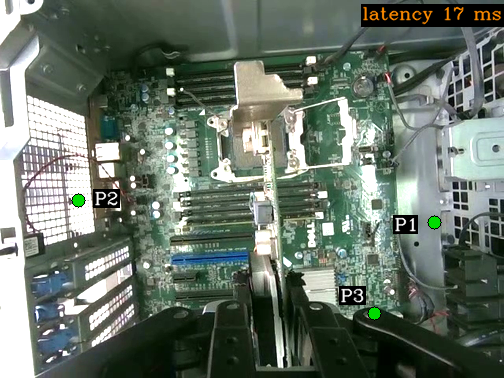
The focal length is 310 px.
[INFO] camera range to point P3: 103 mm
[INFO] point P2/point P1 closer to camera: Point P2
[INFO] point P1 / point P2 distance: 363 mm
